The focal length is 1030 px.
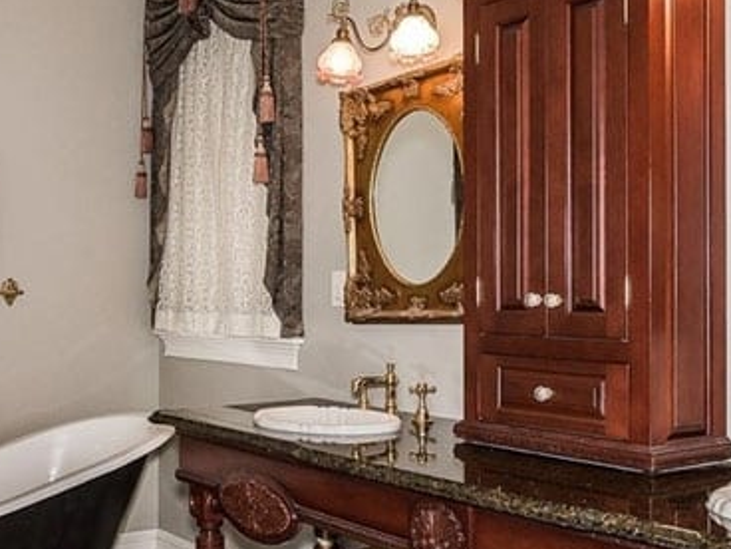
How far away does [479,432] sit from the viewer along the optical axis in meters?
2.30

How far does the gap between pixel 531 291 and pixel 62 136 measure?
2.56 m

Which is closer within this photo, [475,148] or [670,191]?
[670,191]

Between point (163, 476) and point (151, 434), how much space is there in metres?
0.83

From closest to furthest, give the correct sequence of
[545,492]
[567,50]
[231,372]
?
[545,492], [567,50], [231,372]

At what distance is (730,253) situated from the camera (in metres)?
2.11

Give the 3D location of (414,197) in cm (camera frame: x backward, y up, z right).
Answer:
(-298, 22, 14)

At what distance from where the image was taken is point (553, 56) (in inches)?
86.0

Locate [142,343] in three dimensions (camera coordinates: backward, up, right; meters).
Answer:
(-4.30, -0.29, -0.94)

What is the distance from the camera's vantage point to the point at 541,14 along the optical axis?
87.4 inches

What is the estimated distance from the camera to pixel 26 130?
4056 millimetres

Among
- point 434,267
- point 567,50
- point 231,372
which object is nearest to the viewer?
point 567,50

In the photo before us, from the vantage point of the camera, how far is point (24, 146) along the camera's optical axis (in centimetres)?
405

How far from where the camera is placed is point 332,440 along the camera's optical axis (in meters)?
2.44

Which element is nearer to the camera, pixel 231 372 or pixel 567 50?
pixel 567 50

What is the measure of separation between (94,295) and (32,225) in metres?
0.37

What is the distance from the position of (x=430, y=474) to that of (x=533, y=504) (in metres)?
0.31

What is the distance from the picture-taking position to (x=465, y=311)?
2380 millimetres

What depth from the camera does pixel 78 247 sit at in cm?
417

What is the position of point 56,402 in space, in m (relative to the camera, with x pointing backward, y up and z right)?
(-4.09, -0.52, -1.24)

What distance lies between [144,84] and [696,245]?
2863 mm

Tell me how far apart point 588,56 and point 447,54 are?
778 mm

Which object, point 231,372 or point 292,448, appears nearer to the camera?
point 292,448
